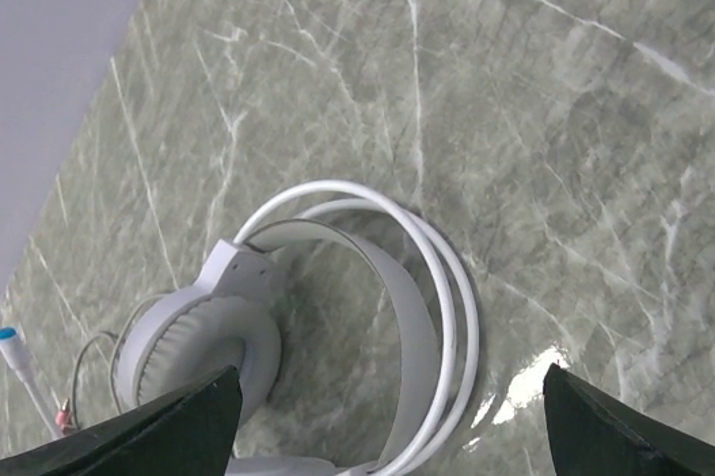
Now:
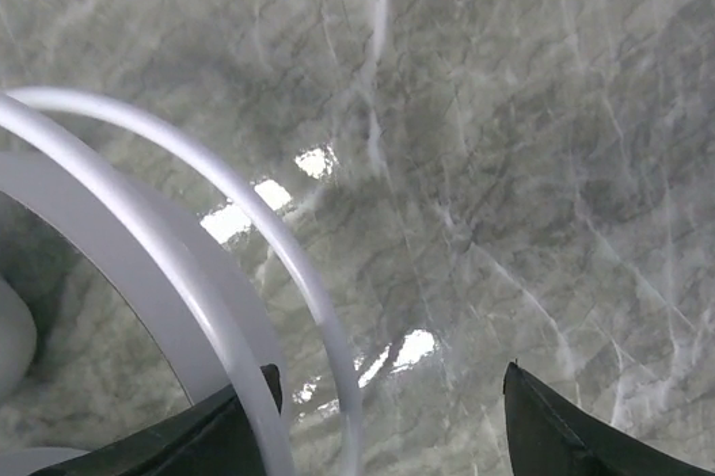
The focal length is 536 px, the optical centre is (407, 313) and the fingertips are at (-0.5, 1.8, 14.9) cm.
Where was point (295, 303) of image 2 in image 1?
[394, 338]
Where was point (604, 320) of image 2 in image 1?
[588, 308]
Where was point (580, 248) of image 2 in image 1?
[556, 259]
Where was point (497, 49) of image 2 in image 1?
[480, 158]
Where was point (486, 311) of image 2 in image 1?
[507, 319]
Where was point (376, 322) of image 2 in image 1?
[441, 342]
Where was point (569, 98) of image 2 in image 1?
[525, 171]
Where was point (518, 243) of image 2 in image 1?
[517, 266]
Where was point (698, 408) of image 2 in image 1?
[689, 369]
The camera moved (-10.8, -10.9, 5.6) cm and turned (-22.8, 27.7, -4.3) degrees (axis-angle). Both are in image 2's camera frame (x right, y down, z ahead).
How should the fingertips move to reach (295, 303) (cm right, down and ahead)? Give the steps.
Same point in image 1: (394, 338)
Lens distortion: small
Without the rotation = (394, 338) rotated by (22.8, -27.7, 4.3) degrees = (100, 86)
Parallax in y = 86 − 303 = -217 px
Pixels from centre = 86 − 313 = -227 px
Depth = (focal length × move down − pixels from centre × move ahead) / parallax = (536 × (-10.9) − (-227) × 5.6) / (-217) = (-5842.4 − (-1271.2)) / (-217) = -4571.2 / (-217) = 21.1 cm
Right of the camera = (x − centre x) × depth / focal length = (295 − 407) × 21.1 / 536 = -4.4 cm
Down from the camera = (y − centre y) × depth / focal length = (303 − 313) × 21.1 / 536 = -0.4 cm
Offset = (right, down, depth) − fingertips = (-4.4, -0.4, 21.1) − (-0.5, 1.8, 14.9) = (-3.9, -2.2, 6.2) cm
Between the fingers? no
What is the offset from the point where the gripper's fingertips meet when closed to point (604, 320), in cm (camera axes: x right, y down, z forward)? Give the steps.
Same point in image 1: (588, 308)
Lens distortion: small
Without the rotation = (588, 308) rotated by (22.8, -27.7, 4.3) degrees = (331, 87)
Parallax in x = 331 − 604 = -273 px
Pixels from centre = 331 − 407 = -76 px
Depth = (focal length × move right − pixels from centre × move ahead) / parallax = (536 × (-10.8) − (-76) × 5.6) / (-273) = (-5788.8 − (-425.6)) / (-273) = -5363.2 / (-273) = 19.6 cm
Right of the camera = (x − centre x) × depth / focal length = (604 − 407) × 19.6 / 536 = 7.2 cm
Down from the camera = (y − centre y) × depth / focal length = (320 − 313) × 19.6 / 536 = 0.3 cm
Offset = (right, down, depth) − fingertips = (7.2, 0.3, 19.6) − (-0.5, 1.8, 14.9) = (7.7, -1.5, 4.7) cm
Between the fingers? no
